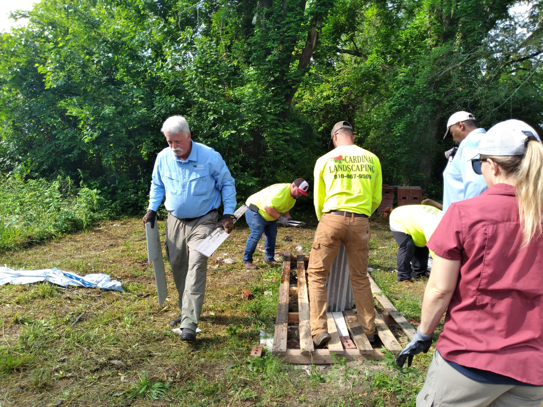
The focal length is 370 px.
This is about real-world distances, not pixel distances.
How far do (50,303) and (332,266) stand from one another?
3219 millimetres

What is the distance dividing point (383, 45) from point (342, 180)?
15234mm

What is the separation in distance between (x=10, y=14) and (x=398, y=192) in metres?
12.0

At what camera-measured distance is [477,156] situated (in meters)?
2.43

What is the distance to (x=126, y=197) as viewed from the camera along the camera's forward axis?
9.84 m

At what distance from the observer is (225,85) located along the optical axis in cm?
972

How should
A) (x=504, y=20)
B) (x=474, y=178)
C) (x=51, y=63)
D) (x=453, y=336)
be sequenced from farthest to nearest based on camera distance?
(x=504, y=20) > (x=51, y=63) > (x=474, y=178) > (x=453, y=336)

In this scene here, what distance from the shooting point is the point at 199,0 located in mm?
11906

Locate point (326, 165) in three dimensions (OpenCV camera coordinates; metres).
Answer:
(0.51, -0.35, 3.38)

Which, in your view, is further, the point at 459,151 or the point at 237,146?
the point at 237,146

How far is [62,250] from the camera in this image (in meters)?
6.48

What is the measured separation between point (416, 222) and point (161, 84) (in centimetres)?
759

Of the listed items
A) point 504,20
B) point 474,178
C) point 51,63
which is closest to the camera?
point 474,178

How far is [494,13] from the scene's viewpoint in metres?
11.5

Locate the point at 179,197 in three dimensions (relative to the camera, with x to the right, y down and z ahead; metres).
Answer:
(-0.91, -0.06, 3.60)

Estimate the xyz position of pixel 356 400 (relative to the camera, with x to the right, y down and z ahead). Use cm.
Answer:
(64, 147, 274)

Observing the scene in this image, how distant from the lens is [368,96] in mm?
14781

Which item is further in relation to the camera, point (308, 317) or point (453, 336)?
point (308, 317)

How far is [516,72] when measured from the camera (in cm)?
1146

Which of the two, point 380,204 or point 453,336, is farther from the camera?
point 380,204

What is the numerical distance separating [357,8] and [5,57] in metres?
13.2

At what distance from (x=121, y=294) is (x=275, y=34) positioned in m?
8.51

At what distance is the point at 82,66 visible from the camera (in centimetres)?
930
